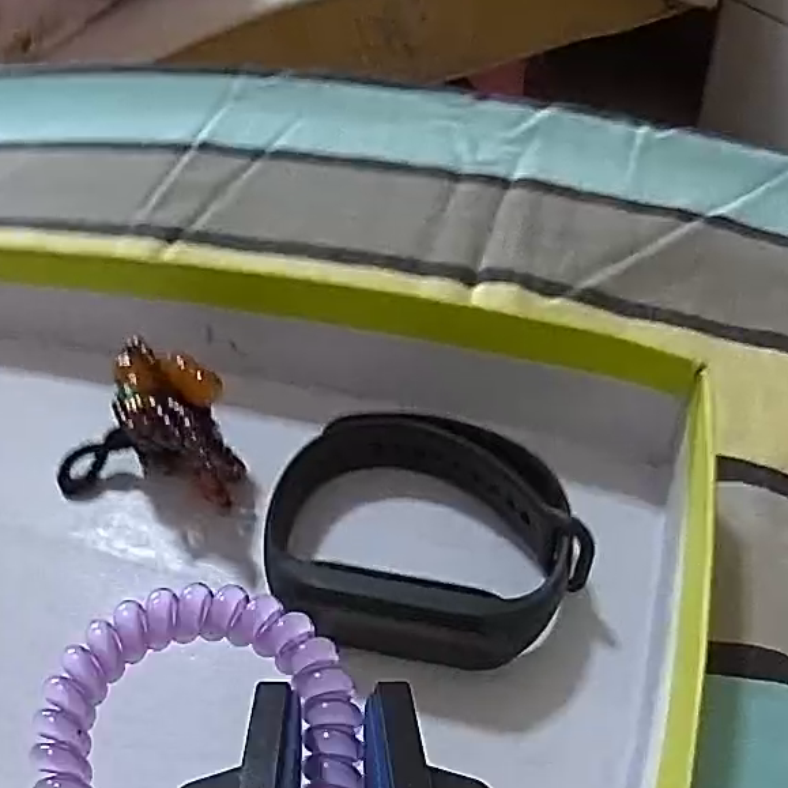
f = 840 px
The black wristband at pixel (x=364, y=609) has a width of 0.07 m.
